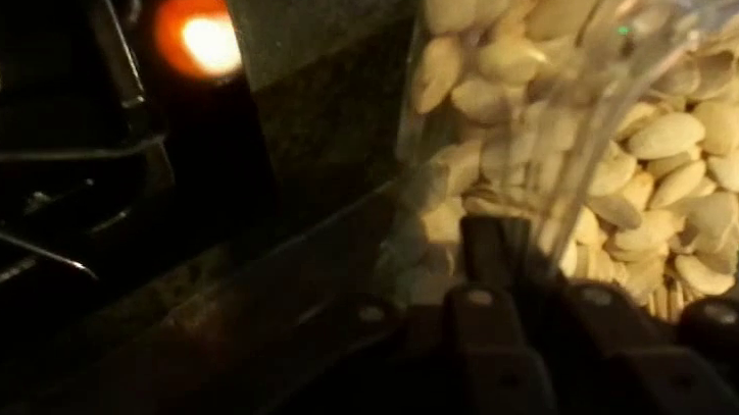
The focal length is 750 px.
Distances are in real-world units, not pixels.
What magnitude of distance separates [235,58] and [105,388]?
0.208m

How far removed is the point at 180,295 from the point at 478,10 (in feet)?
1.182

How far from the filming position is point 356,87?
504 mm

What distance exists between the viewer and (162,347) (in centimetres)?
46.2

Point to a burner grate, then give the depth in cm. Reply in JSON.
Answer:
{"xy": [2, 154], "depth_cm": 30.8}

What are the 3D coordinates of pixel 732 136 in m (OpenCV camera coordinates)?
(0.089, -0.018, 0.186)

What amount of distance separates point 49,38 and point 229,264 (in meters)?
0.199

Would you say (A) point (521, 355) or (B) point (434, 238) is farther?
(B) point (434, 238)

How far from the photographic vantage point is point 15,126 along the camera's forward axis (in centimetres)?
34.6

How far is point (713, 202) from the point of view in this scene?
0.635ft

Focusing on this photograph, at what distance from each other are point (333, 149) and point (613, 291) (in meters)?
0.393

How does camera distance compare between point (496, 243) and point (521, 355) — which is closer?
point (521, 355)

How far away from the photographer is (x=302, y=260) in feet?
1.701

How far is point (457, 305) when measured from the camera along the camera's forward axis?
0.125m

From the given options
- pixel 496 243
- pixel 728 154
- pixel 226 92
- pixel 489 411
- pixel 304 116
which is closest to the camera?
pixel 489 411

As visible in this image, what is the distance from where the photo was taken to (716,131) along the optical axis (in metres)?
0.186

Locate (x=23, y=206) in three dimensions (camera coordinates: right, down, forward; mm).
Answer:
(-161, -1, 345)

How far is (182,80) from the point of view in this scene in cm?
40.4
